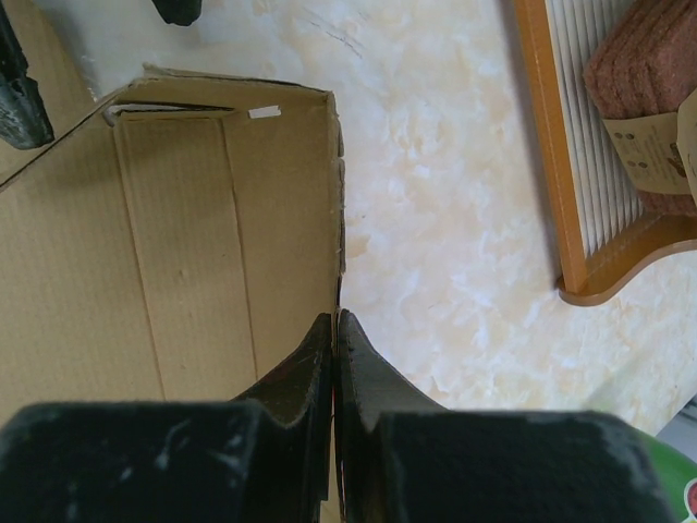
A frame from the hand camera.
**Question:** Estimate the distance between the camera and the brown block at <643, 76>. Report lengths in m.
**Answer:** 0.26 m.

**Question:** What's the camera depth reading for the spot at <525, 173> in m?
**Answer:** 0.32 m.

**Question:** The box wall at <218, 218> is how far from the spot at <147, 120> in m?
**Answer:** 0.05 m.

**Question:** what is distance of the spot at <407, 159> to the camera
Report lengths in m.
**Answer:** 0.26 m.

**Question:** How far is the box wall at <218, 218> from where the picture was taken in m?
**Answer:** 0.22 m.

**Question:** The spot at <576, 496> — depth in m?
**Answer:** 0.03 m.

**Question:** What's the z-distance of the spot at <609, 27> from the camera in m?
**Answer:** 0.31 m.

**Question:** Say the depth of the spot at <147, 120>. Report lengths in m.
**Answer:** 0.19 m.

